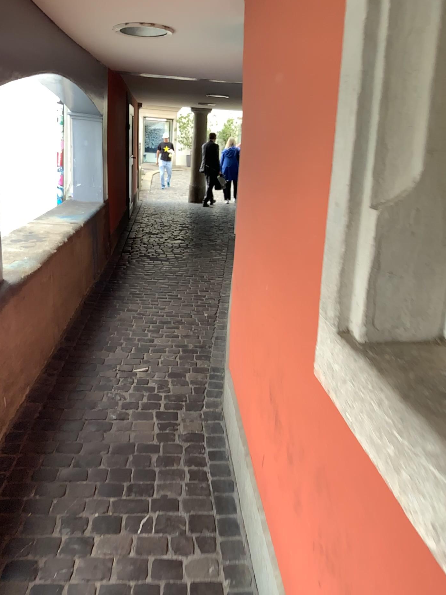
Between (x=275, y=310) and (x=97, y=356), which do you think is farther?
(x=97, y=356)

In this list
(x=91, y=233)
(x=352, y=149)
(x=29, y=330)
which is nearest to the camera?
(x=352, y=149)

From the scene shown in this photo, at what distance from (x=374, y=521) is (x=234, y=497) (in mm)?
1219

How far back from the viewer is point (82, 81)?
388 centimetres

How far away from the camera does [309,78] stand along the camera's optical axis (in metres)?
1.19

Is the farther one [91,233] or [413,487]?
[91,233]

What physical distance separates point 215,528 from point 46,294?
1.67m

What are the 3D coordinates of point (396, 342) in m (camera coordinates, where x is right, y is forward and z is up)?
(0.33, 0.97, -0.08)

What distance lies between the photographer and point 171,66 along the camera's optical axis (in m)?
4.67

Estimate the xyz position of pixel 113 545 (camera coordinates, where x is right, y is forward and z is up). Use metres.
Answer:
(-0.36, 1.69, -0.81)

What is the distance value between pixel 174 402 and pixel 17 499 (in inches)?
36.4

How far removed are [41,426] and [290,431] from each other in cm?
142

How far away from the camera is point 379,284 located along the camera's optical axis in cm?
97

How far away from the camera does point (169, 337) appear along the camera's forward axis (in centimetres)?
348

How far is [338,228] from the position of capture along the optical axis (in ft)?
3.40

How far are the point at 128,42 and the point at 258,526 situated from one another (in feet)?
10.9

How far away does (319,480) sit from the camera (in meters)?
1.08

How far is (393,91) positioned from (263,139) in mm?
836

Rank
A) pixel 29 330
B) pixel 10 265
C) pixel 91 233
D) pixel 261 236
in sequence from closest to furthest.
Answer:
pixel 261 236
pixel 29 330
pixel 10 265
pixel 91 233

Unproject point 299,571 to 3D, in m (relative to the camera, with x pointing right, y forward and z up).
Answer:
(0.17, 1.17, -0.62)

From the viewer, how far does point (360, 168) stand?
96 cm

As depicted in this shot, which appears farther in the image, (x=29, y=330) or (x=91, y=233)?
(x=91, y=233)

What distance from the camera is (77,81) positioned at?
3.76 m
